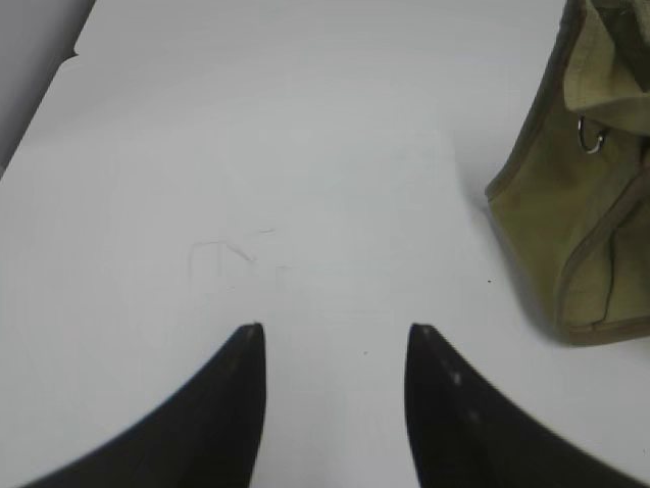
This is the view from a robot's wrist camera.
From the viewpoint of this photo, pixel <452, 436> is 84 mm away.
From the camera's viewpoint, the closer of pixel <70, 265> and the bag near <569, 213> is the bag near <569, 213>.
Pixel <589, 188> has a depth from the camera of 353 mm.
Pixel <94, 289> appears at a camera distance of 431 mm.
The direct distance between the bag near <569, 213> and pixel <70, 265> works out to 415 mm.
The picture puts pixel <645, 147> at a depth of 267 mm.
